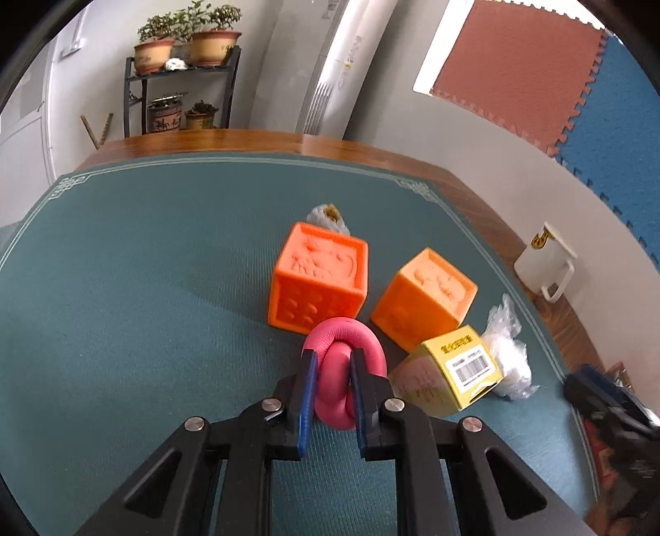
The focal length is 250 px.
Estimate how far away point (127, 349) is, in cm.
12.4
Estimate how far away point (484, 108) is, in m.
0.527
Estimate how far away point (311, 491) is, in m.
0.105
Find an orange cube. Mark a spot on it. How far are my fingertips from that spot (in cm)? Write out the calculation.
Where the fingertips would meet: at (332, 355), depth ≈ 13.1 cm
Orange cube: at (319, 274), depth ≈ 14.2 cm
Forward = object depth − fingertip depth = 14.2 − 13.1 = 1.1 cm
Right of the fingertips ≈ -0.7 cm
Down from the fingertips ≈ -4.3 cm
Straight-line distance = √(forward² + right² + down²) = √(1.1² + (-0.7)² + (-4.3)²) = 4.5 cm
